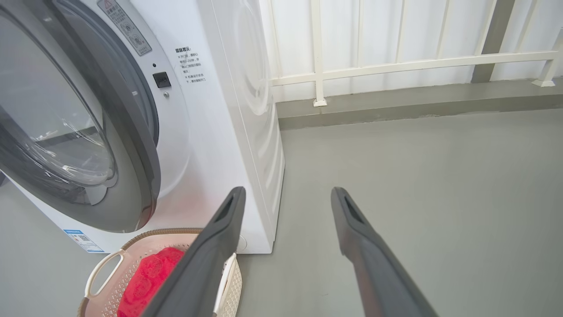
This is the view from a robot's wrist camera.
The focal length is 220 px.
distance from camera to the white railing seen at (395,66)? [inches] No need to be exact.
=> 44in
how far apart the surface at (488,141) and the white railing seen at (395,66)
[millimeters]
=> 561mm
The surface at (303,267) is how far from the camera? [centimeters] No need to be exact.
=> 55cm
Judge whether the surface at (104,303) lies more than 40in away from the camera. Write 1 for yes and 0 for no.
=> 0
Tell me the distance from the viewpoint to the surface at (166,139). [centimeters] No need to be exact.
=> 40cm
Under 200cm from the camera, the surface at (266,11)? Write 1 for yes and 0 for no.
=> 1
